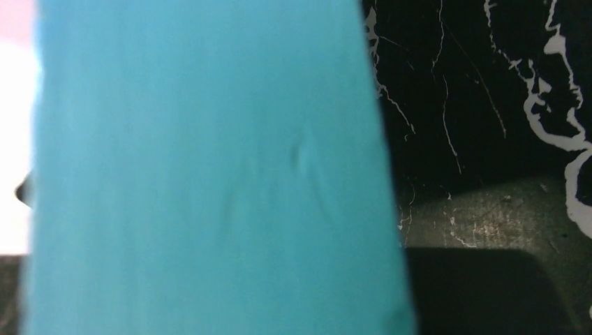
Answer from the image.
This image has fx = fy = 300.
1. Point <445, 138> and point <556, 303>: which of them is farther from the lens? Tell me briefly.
Farther: point <445, 138>
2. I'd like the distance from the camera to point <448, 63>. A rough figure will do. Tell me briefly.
Depth: 0.16 m.
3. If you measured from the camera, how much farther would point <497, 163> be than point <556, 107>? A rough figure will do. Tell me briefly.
0.02 m.
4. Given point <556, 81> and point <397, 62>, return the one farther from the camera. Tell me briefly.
Point <397, 62> is further away.
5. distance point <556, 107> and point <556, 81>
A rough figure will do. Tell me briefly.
0.01 m
